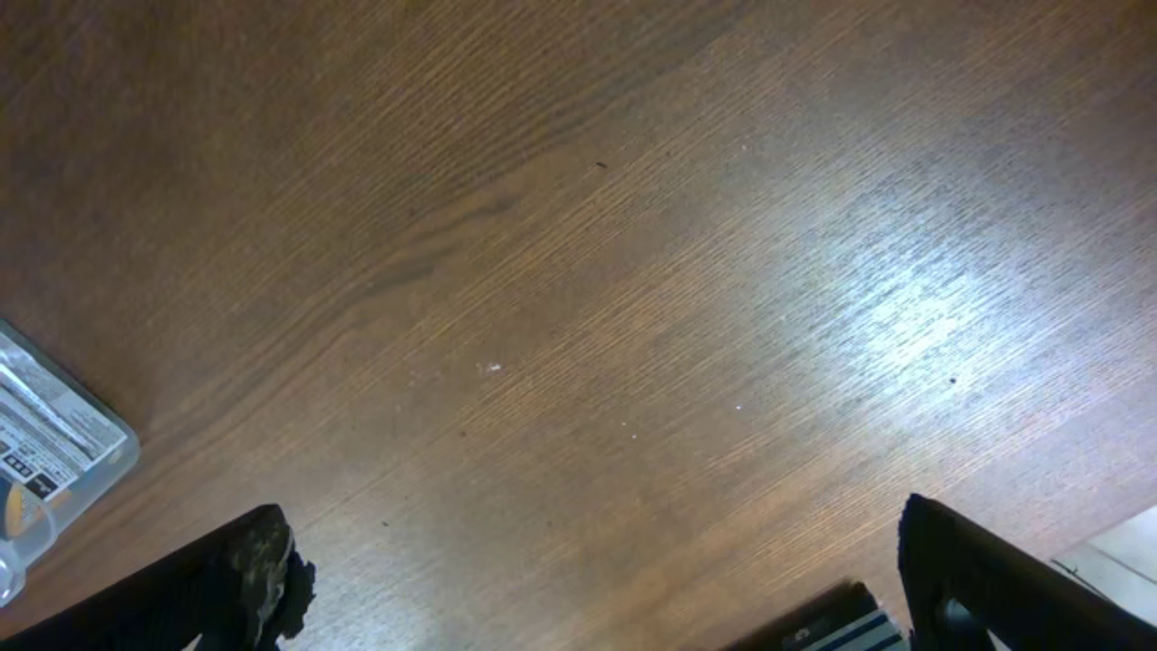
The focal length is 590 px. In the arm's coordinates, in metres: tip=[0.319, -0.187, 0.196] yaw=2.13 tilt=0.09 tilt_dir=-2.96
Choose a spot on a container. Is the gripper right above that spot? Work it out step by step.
Container: at (69, 449)
Going straight down, the gripper lands at: (561, 254)
Offset right in the image ≈ -0.236 m
Offset up in the image ≈ -0.086 m
Image right, in the arm's axes = (cos(yaw), sin(yaw)) = (cos(2.13), sin(2.13)) = (-0.531, 0.848)
Image up, in the arm's axes = (-sin(yaw), cos(yaw)) = (-0.848, -0.531)
Move = offset right * image right + offset up * image up = -0.236 * (-0.531, 0.848) + (-0.086) * (-0.848, -0.531) = (0.198, -0.154) m
Target = tip + move = (0.319, -0.187) + (0.198, -0.154) = (0.517, -0.341) m
Distance to move = sqrt(0.198^2 + (-0.154)^2) = 0.251 m
Lined up (within 0.02 m)? 0.251 >= 0.02, so no
